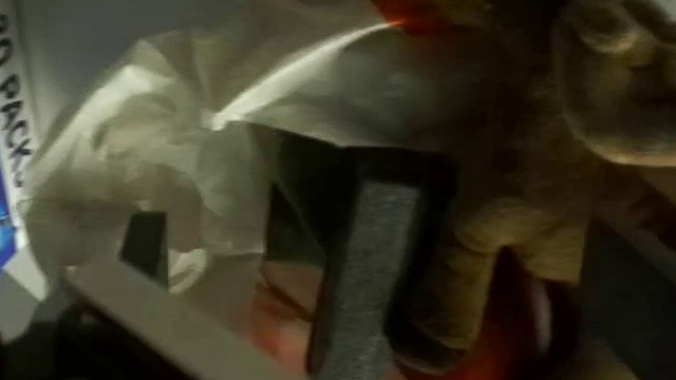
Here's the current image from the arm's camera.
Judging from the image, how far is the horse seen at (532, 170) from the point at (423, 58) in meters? It's about 0.07m.
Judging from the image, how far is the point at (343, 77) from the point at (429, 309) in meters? It's about 0.10m.
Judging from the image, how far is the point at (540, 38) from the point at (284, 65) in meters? It's about 0.09m.
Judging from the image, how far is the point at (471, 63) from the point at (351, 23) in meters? It's about 0.05m.
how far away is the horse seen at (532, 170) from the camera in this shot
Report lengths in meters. Depth: 0.28m.
